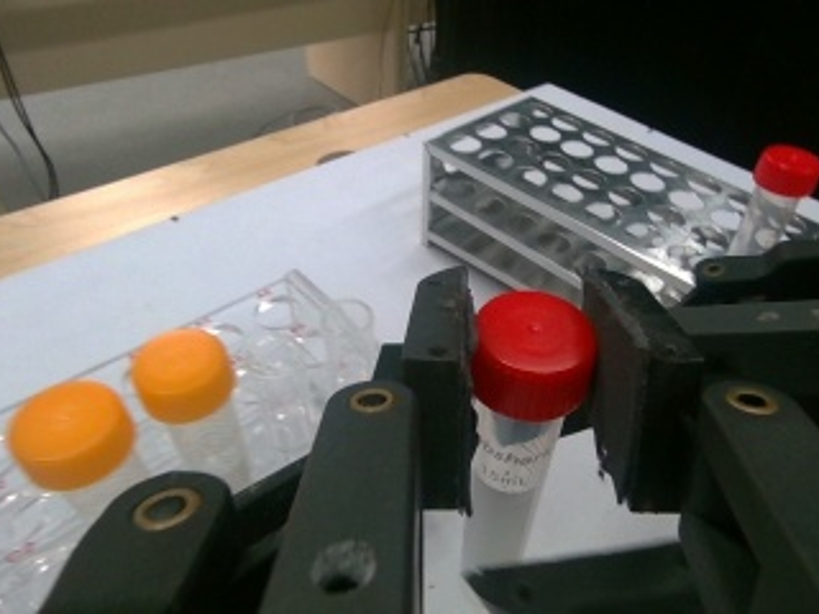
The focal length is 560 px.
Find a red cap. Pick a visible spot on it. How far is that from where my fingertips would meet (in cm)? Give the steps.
Where the fingertips would meet: at (517, 316), depth ≈ 11.2 cm
Red cap: at (533, 356), depth ≈ 9.0 cm
Ahead = object depth - fingertip depth = 9.0 - 11.2 = -2.2 cm
Right of the fingertips ≈ 0.1 cm
Down from the fingertips ≈ 0.6 cm
Straight-line distance = sqrt(ahead^2 + right^2 + down^2) = sqrt((-2.2)^2 + 0.1^2 + 0.6^2) = 2.3 cm
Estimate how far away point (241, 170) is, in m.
0.449
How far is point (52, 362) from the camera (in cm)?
27.2
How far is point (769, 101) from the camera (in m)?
0.957
